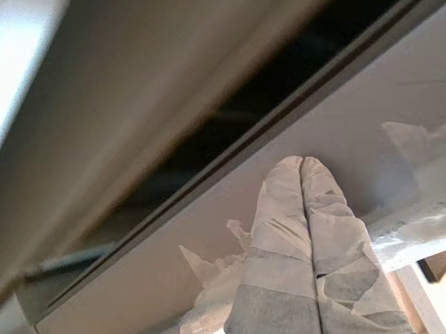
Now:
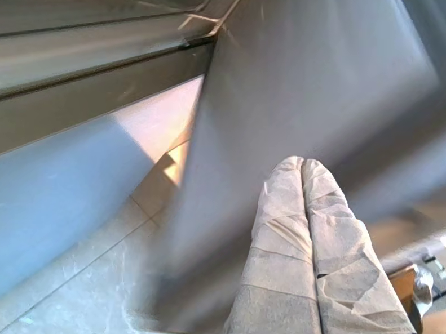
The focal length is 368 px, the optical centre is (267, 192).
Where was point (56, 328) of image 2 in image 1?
out of view
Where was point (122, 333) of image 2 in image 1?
out of view
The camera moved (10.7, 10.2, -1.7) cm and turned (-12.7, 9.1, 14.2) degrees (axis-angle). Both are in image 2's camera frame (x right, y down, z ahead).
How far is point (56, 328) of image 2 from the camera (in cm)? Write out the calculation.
Match in image 1: out of view, so can't triangulate
Depth ≈ 101.8 cm
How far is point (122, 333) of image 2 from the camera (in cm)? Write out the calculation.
Match in image 1: out of view, so can't triangulate
Depth ≈ 110.9 cm
